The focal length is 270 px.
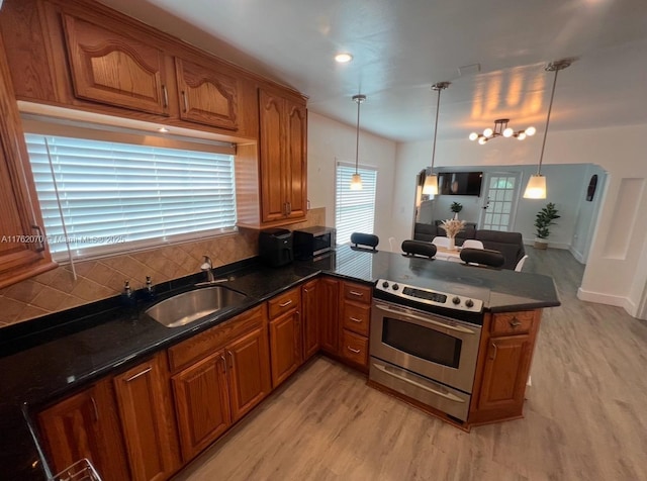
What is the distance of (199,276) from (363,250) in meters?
1.78

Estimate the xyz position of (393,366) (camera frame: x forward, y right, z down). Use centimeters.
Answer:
(212, 56, 100)

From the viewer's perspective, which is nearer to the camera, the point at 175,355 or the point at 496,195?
the point at 175,355

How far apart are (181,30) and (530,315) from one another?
8.90ft

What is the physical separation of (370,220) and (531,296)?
9.74 ft

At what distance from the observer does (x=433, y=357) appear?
1.94 m

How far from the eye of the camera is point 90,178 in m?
1.54

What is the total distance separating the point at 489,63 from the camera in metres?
1.76

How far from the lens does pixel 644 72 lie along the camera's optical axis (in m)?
1.86

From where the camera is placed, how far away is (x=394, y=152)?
16.6 ft

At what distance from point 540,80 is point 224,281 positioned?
289 cm

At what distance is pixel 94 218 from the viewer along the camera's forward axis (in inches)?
62.1

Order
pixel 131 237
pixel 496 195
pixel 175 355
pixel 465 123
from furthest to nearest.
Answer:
pixel 496 195, pixel 465 123, pixel 131 237, pixel 175 355

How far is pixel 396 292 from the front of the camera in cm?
199

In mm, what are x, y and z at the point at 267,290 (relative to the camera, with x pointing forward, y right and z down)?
(1948, -410, 366)

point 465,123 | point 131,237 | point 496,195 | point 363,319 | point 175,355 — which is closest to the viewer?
point 175,355

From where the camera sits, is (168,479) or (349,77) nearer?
(168,479)

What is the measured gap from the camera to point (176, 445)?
147 cm

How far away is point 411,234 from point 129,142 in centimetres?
468

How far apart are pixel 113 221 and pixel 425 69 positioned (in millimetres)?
2302

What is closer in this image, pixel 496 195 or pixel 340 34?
pixel 340 34

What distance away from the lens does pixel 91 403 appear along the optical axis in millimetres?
1120

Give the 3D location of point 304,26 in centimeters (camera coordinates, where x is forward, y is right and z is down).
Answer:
(138, -10, -111)
